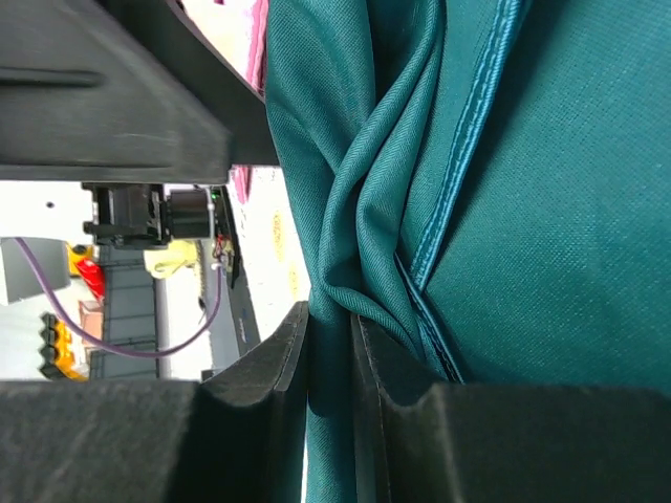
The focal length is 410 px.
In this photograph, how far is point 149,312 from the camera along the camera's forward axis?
2.37 meters

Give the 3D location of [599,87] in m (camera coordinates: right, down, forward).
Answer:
(0.045, -0.029, 0.069)

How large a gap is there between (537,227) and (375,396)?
0.05 metres

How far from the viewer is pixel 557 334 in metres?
0.08

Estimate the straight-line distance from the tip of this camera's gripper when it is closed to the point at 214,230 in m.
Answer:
0.39

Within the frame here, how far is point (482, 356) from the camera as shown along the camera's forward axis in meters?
0.10

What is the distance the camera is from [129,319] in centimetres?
234.2

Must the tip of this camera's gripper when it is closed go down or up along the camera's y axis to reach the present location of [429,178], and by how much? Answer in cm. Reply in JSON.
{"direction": "up", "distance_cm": 4.0}

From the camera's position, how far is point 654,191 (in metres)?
0.06

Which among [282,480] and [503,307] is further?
[503,307]

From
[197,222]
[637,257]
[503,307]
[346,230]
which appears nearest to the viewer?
[637,257]

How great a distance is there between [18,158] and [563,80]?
12.2 cm

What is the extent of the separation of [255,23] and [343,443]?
24.2 cm

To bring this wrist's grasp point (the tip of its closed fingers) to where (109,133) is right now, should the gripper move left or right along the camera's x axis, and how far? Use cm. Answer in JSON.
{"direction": "left", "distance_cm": 5.2}

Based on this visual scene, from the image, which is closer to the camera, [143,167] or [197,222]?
[143,167]

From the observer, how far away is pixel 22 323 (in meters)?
2.69

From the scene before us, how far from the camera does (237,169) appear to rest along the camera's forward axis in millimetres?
353

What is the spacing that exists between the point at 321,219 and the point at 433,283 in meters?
0.04

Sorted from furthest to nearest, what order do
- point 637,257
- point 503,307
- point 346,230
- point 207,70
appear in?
point 207,70 → point 346,230 → point 503,307 → point 637,257

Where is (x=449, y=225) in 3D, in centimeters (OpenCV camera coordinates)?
(2.9, -0.8, 10.6)

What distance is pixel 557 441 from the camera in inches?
1.24

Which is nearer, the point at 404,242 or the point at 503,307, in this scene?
the point at 503,307

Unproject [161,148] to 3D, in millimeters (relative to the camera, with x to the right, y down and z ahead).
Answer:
(-41, -26, 97)

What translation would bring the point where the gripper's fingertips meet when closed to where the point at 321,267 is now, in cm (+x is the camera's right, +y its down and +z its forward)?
(-0.3, -1.6, -2.8)

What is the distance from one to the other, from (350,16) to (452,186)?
49mm

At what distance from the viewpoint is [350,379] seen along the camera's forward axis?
11.7 centimetres
